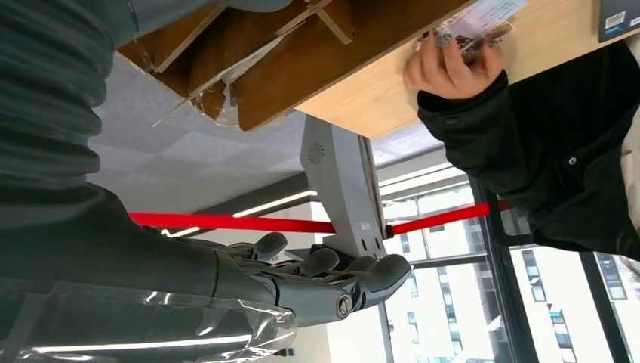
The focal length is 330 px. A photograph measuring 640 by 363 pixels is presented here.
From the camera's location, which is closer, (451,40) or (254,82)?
(254,82)

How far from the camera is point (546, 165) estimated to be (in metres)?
0.586

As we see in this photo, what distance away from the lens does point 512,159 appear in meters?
0.564

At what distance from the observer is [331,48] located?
0.174 metres

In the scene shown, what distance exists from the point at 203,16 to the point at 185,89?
55 millimetres

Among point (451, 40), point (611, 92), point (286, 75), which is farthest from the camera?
point (611, 92)

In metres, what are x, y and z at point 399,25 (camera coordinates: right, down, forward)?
(0.037, -0.075, 0.150)

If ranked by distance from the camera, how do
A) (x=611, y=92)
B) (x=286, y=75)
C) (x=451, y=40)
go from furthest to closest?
(x=611, y=92)
(x=451, y=40)
(x=286, y=75)

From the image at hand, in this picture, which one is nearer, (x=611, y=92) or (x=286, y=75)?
(x=286, y=75)

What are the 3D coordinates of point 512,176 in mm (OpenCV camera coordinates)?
(348, -17, 582)

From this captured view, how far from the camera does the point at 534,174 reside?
59.0 cm

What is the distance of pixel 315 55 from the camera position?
0.593ft

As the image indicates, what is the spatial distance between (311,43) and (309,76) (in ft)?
0.063

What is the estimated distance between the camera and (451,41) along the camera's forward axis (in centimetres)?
34.9

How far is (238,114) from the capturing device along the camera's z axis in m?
0.220

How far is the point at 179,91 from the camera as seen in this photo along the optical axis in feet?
0.655

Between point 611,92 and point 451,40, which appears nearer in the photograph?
point 451,40

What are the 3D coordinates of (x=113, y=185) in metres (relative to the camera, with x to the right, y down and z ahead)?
(-1.950, -0.003, 3.060)

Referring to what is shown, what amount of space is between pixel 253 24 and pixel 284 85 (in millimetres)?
38

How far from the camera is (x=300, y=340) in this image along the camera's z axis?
132.17 inches

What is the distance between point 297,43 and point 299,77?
2.1 centimetres

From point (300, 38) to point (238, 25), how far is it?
0.116 feet

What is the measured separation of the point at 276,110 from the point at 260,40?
0.143ft
